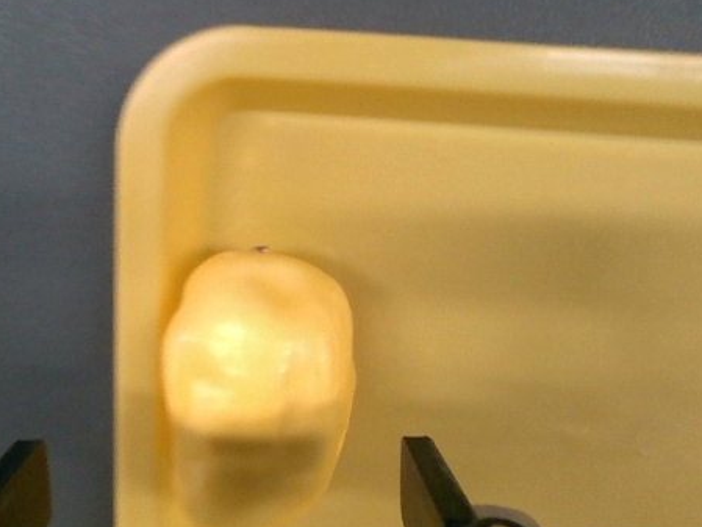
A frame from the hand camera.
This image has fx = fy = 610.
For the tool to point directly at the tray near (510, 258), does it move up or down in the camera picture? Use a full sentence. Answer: To point right at the tray, the image-frame shift for the gripper is up.
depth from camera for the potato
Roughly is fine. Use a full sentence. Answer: The camera sees the potato at a depth of 7 inches.
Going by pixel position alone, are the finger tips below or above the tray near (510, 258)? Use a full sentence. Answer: The finger tips appear below the tray near (510, 258) in the frame.
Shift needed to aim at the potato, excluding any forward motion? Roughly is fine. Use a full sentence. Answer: To face the potato head-on, the hand should translate 0 inches right and 1 inch up.
